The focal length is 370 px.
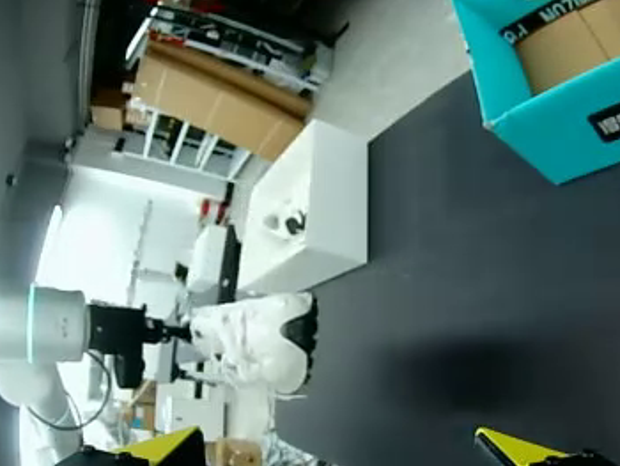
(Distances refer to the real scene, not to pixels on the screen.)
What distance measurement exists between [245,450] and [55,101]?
4613 mm

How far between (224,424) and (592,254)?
3923 mm

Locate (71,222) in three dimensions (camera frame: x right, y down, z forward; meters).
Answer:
(-3.154, -0.285, 4.278)

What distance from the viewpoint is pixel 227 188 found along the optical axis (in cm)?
550.7

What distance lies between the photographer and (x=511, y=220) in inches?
18.03

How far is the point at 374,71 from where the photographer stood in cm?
268.1

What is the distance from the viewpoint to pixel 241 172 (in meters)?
5.34

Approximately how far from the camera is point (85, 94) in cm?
417.1

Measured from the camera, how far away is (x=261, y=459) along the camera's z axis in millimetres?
2572

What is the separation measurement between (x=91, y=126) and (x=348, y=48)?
387.0 centimetres

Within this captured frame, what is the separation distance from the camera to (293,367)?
33.7 centimetres

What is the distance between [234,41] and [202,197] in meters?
2.59

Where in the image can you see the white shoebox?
(305,204)

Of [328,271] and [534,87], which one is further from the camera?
[328,271]

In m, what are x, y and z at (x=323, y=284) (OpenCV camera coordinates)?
(0.031, 0.119, 0.871)

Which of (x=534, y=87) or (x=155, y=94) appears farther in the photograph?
(x=155, y=94)

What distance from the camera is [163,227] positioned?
4891 mm

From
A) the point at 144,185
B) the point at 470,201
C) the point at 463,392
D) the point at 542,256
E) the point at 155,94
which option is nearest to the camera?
the point at 542,256
